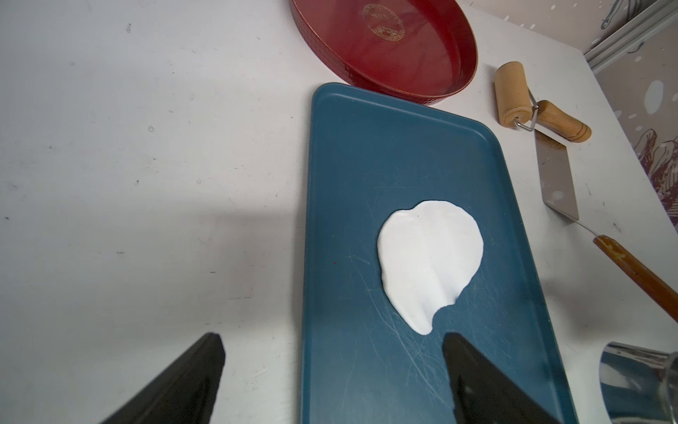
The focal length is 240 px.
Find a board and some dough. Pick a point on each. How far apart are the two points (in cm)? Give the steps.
Board: at (349, 164), depth ≈ 25.0 cm
Dough: at (429, 257), depth ≈ 23.8 cm
Difference across the image ≈ 11.9 cm
Depth difference = 25.0 - 23.8 = 1.2 cm
Distance = √(difference across the image² + depth difference²) = √(11.9² + 1.2²) = 12.0 cm
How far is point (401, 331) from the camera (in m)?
0.207
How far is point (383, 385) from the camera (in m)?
0.188
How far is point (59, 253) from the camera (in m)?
0.159
